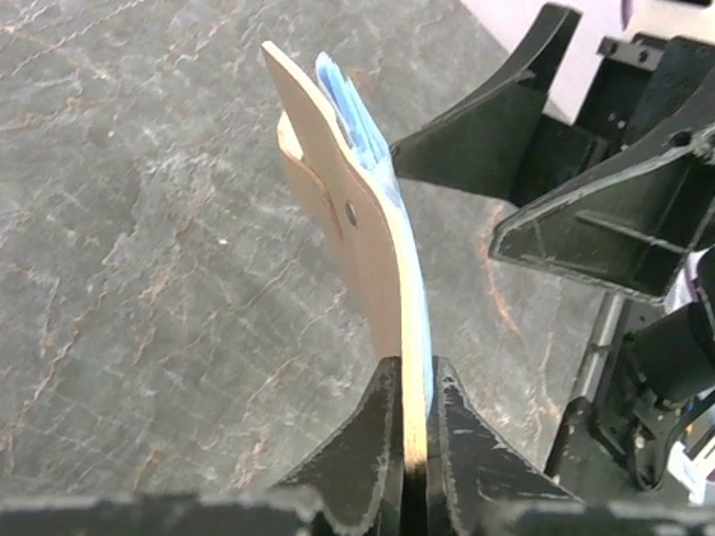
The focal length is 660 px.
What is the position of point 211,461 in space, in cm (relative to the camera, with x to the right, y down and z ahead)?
(-6.0, 8.1, 27.7)

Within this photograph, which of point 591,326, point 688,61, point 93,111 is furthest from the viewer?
point 591,326

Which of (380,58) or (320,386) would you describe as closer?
(320,386)

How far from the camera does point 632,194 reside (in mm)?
238

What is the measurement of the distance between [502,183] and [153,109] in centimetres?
19.0

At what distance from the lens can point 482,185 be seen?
0.33 meters

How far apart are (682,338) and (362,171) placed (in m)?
0.38

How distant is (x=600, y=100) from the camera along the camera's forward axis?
1.026 ft

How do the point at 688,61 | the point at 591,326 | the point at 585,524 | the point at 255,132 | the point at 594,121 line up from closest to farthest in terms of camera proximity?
the point at 585,524, the point at 688,61, the point at 594,121, the point at 255,132, the point at 591,326

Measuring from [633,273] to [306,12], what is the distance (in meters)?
0.35

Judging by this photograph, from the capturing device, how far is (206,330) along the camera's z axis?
310mm

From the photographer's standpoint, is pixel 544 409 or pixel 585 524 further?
pixel 544 409

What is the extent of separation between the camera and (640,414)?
0.44 m

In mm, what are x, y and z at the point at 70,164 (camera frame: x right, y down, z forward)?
(-131, -48, 319)

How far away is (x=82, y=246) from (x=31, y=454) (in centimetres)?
9.5

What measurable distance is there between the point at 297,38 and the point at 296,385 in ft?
0.89

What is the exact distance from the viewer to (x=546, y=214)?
0.754ft

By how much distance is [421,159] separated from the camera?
0.31 metres

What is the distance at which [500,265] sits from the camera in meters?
0.47

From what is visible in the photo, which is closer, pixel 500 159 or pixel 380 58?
pixel 500 159

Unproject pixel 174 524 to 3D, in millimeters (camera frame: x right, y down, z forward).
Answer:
(-9, 13, 34)

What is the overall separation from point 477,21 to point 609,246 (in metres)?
0.50

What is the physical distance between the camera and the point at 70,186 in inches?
12.29
